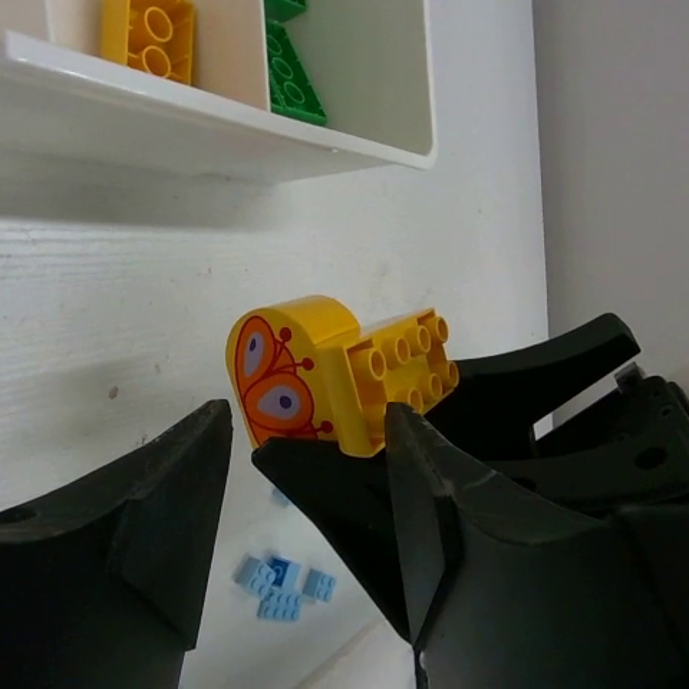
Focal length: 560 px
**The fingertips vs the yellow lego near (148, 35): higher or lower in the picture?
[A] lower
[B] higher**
[A] lower

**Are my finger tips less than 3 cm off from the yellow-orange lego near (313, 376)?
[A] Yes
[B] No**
[A] Yes

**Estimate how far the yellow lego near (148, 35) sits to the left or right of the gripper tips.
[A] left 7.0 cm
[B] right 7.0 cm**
[A] left 7.0 cm

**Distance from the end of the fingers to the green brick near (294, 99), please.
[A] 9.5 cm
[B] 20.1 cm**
[B] 20.1 cm

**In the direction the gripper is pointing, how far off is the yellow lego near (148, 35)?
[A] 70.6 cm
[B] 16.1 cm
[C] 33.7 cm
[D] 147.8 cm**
[B] 16.1 cm

